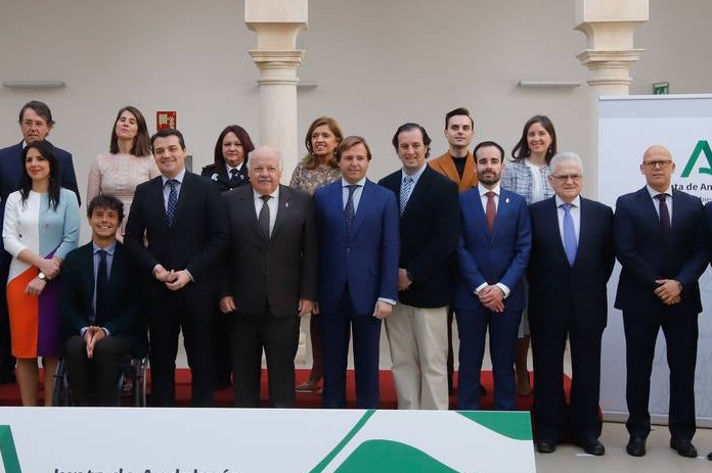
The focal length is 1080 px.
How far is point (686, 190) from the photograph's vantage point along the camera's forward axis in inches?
231

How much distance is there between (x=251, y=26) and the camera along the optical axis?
299 inches

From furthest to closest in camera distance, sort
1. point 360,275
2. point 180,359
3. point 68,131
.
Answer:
point 68,131, point 180,359, point 360,275

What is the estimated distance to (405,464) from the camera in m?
4.18

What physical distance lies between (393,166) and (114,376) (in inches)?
226

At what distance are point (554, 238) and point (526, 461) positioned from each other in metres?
1.47

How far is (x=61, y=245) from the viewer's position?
215 inches

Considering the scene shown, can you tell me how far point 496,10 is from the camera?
1042cm

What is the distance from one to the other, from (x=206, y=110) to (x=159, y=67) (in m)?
0.62

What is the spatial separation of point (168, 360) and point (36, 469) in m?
1.27

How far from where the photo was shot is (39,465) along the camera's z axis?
13.7 feet

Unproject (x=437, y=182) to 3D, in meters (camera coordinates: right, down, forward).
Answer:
(0.39, -0.27, 5.29)

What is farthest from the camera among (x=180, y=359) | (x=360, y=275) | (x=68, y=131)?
(x=68, y=131)

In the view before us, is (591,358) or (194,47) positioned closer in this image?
(591,358)

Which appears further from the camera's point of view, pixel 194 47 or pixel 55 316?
pixel 194 47

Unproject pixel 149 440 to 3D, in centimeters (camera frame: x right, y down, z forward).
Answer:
(-80, 79, 418)

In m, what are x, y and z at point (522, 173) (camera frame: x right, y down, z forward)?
(0.93, -0.36, 6.12)

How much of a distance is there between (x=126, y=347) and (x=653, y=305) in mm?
2578

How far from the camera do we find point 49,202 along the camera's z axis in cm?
544

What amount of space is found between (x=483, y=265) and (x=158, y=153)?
1689 mm

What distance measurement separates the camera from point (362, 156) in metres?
5.21

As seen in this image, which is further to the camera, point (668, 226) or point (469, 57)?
point (469, 57)

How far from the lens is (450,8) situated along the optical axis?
10.4 meters
